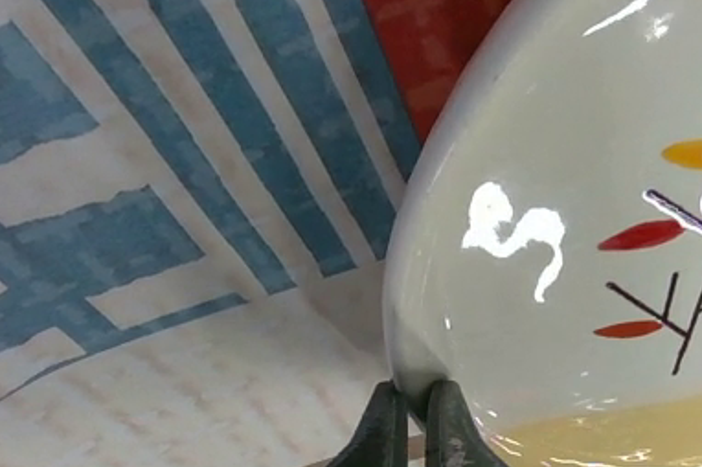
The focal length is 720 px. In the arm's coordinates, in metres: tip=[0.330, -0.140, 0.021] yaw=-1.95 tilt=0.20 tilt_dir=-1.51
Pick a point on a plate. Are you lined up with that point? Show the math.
Plate: at (699, 254)
Where the gripper would land: (410, 353)
Offset right in the picture ≈ 0.054 m
Offset up in the picture ≈ 0.028 m
Picture right, in the arm's axes = (cos(yaw), sin(yaw)) = (cos(-1.95), sin(-1.95)) = (-0.370, -0.929)
Picture up, in the arm's axes = (-sin(yaw), cos(yaw)) = (0.929, -0.370)
Move = offset right × picture right + offset up × picture up = 0.054 × (-0.370, -0.929) + 0.028 × (0.929, -0.370) = (0.006, -0.061) m
Goal = tip + move = (0.330, -0.140) + (0.006, -0.061) = (0.336, -0.201) m
Distance to move = √(0.006² + (-0.061)²) = 0.061 m
Lined up (within 0.02 m)? 0.061 ≥ 0.02, so no
